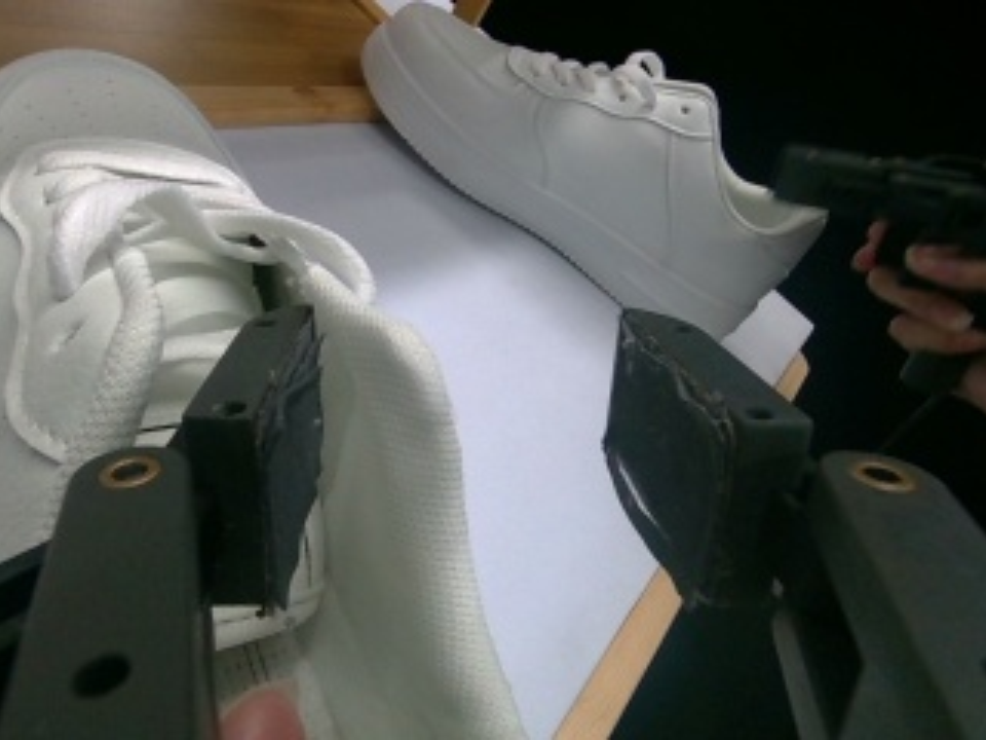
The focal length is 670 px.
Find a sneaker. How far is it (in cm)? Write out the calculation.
Position in the image: (577, 146)
Opposite edges: (527, 229), (652, 53)
Size in the image = sqrt((652 - 527)^2 + (229 - 53)^2) = 216 px
Physical size ≈ 11.8 cm
Depth = focal length * physical size / size in the image = 670 * 11.8 / 216 = 36.6 cm
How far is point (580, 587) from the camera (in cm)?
24.6
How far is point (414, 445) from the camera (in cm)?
11.6
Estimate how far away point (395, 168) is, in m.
0.377
